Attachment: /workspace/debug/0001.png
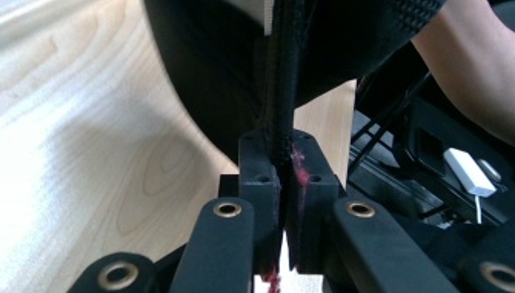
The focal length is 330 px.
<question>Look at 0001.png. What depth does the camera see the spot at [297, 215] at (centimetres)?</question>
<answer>8.4 centimeters</answer>
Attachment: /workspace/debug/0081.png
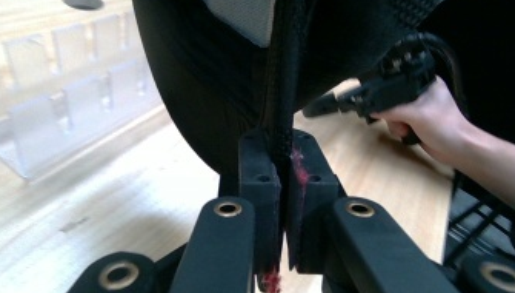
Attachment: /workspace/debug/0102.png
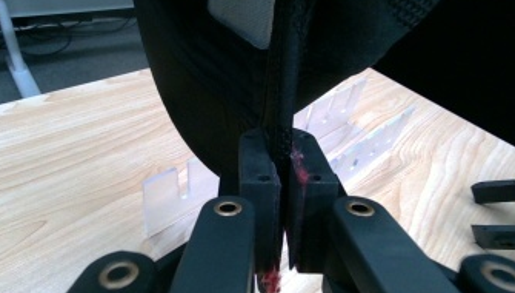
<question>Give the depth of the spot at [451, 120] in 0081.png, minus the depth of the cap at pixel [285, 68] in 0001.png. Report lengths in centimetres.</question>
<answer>26.0 centimeters</answer>
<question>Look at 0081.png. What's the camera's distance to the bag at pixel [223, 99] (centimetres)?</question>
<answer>13.2 centimeters</answer>
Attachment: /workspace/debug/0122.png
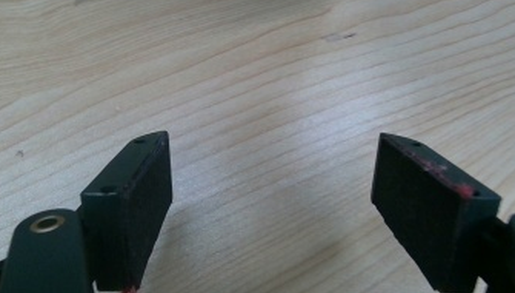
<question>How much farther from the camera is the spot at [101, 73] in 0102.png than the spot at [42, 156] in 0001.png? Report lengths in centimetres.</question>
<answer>135.0 centimeters</answer>
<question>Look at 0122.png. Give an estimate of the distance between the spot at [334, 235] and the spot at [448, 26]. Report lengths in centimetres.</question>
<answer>14.1 centimeters</answer>
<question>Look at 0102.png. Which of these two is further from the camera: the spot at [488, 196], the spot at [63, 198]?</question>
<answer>the spot at [488, 196]</answer>
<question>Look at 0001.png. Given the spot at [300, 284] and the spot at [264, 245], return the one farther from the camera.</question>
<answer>the spot at [300, 284]</answer>
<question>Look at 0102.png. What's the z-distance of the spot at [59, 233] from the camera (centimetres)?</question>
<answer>25.5 centimeters</answer>
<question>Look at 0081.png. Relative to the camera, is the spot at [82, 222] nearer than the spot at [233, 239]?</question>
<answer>no</answer>
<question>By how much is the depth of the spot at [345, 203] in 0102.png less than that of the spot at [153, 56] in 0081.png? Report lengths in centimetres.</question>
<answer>6.7 centimeters</answer>
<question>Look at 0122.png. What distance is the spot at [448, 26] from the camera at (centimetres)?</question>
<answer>18.6 centimeters</answer>
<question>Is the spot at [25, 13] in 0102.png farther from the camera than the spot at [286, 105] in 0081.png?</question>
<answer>yes</answer>
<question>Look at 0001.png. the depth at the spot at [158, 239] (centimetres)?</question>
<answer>19.6 centimeters</answer>
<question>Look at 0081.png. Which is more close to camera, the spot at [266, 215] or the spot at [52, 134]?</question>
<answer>the spot at [266, 215]</answer>
